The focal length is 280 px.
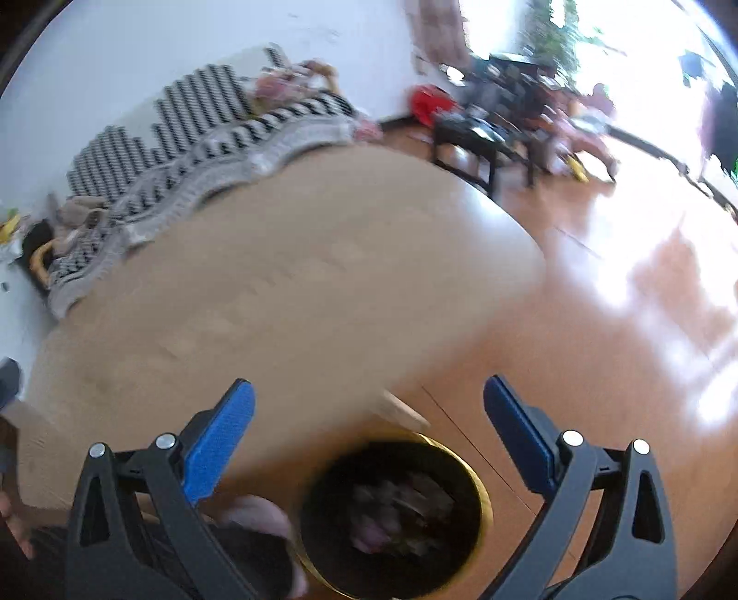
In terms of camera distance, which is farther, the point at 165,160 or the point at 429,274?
the point at 165,160

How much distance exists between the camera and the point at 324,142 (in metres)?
1.063

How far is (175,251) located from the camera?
1.365 feet

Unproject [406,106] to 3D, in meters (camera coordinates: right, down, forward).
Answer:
(0.293, -1.612, 1.923)

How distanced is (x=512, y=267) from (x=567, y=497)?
237mm

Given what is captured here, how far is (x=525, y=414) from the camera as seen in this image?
78mm

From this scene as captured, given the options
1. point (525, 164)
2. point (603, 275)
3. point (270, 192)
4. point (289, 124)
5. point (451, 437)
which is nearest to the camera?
point (270, 192)

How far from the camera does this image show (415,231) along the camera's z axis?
0.999 feet

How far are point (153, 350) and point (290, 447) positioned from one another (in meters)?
0.225

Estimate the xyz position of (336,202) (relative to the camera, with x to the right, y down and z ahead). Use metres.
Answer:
(-0.049, -0.140, 0.381)

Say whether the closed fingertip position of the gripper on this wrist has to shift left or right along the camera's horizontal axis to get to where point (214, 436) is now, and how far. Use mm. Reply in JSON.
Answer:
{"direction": "left", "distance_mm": 51}

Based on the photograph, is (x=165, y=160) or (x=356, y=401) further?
(x=165, y=160)

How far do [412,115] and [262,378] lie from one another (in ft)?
8.056

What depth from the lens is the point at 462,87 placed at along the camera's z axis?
6.465 feet

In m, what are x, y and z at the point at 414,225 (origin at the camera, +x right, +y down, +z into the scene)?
(0.050, -0.088, 0.313)

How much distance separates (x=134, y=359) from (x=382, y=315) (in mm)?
317

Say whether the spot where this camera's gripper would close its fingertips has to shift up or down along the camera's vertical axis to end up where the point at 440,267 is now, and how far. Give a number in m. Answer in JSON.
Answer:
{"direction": "up", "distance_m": 0.070}

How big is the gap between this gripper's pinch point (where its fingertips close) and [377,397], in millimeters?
71

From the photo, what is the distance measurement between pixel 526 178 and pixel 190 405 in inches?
62.61

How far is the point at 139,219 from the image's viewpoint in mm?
803

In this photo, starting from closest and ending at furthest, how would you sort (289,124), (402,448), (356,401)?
(356,401) → (402,448) → (289,124)

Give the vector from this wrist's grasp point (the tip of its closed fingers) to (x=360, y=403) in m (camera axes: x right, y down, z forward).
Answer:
(-0.008, 0.035, 0.064)

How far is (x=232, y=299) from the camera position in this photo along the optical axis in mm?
292

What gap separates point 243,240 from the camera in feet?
1.215

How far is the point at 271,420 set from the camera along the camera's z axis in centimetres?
19.4

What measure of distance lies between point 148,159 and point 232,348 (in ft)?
5.108

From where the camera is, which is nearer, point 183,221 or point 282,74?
point 183,221
